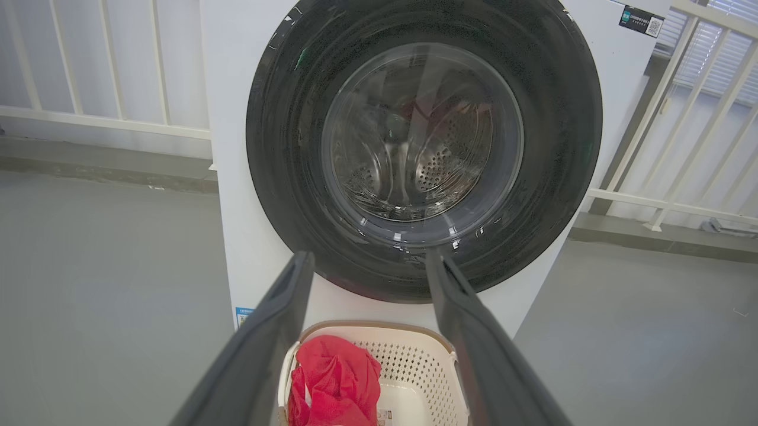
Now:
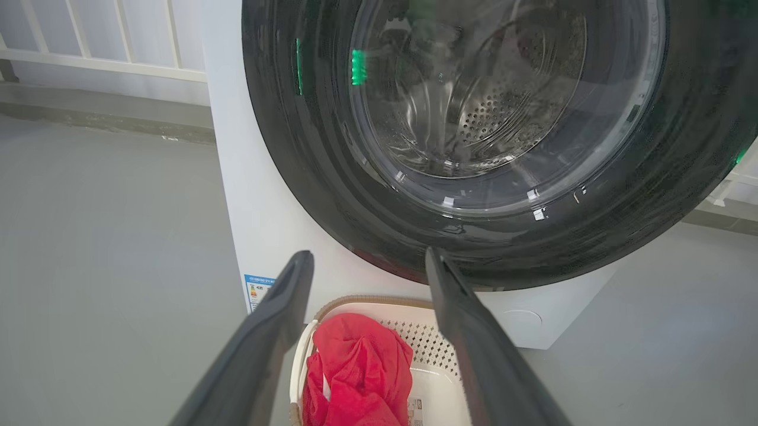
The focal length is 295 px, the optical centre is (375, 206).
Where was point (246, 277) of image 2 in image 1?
[237, 309]
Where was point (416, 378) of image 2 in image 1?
[384, 390]
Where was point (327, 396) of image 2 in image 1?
[308, 403]
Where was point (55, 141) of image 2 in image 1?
[44, 192]
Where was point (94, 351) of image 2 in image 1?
[93, 384]
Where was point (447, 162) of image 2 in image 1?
[403, 207]
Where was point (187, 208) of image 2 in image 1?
[175, 253]
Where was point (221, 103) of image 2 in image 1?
[226, 169]
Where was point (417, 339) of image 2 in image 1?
[386, 358]
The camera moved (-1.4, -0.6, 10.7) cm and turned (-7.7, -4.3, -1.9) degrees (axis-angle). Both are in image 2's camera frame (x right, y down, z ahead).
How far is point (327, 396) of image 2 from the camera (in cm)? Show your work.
Same point in image 1: (308, 403)
Lens distortion: small
Corrected for the turn = (308, 403) rotated by (7.7, 4.3, 1.9) degrees = (330, 346)
Shift in y = 346 - 396 = -50 px
Pixels from centre = 346 - 206 = 140 px
Depth = (focal length × move down - pixels from centre × move ahead) / shift = (295 × (-0.6) - 140 × 10.7) / (-50) = (-177 - 1498) / (-50) = -1675 / (-50) = 33.5 cm
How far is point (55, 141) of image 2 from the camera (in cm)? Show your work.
Same point in image 1: (44, 192)
Lens distortion: too large to triangulate
Estimated depth ≈ 91.2 cm
